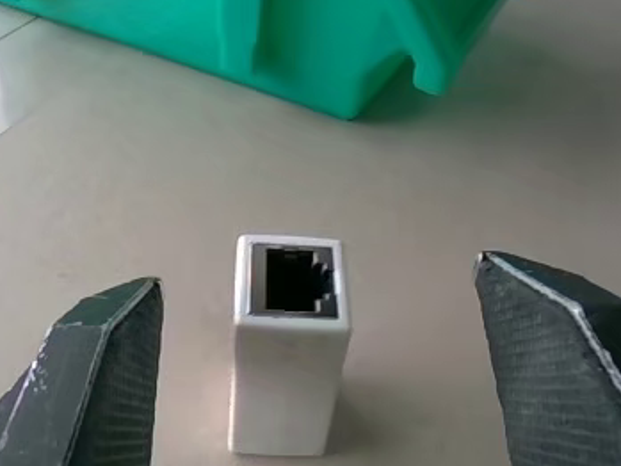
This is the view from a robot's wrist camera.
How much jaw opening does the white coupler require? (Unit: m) 0.017 meters
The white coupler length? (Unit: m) 0.040 meters
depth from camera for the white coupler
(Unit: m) 0.108 meters
